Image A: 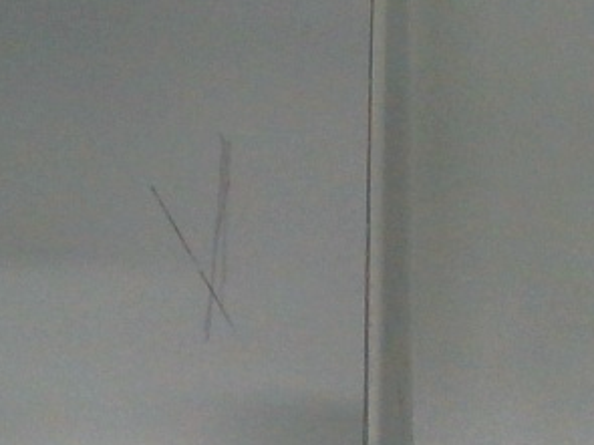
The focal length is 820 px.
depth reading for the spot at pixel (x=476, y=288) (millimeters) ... 127
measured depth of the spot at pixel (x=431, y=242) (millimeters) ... 134
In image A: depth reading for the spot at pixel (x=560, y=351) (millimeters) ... 117
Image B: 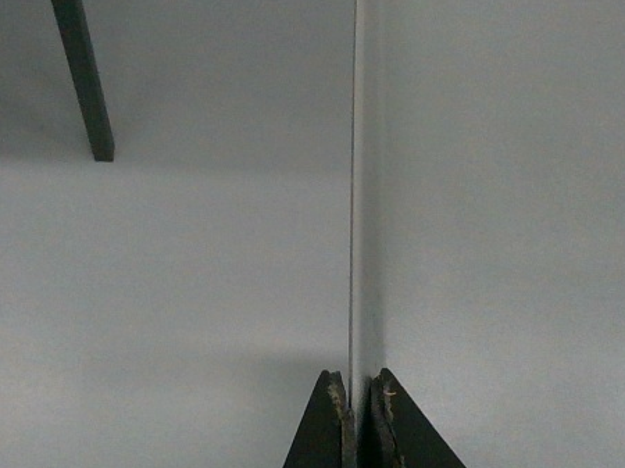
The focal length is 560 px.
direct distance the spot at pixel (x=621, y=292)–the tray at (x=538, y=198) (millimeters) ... 27
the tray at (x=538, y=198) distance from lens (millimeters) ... 126
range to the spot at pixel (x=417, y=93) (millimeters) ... 142
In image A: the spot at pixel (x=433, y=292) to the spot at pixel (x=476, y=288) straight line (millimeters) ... 7
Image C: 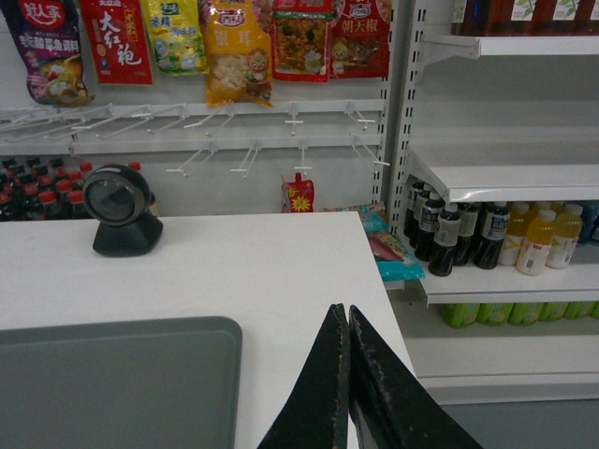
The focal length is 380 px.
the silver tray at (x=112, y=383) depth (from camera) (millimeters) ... 376
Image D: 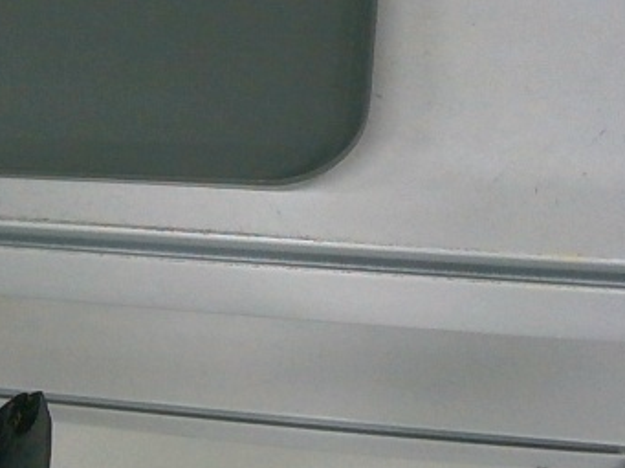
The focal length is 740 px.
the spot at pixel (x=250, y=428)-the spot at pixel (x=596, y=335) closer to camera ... spot at pixel (x=596, y=335)
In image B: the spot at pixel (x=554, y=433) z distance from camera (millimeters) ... 102
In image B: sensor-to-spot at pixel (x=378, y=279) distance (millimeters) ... 142
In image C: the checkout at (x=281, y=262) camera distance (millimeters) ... 569
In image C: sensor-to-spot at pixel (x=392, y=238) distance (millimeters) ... 1033
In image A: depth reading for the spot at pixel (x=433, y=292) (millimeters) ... 129
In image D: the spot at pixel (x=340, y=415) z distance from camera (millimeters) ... 531
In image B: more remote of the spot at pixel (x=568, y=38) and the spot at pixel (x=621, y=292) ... spot at pixel (x=568, y=38)
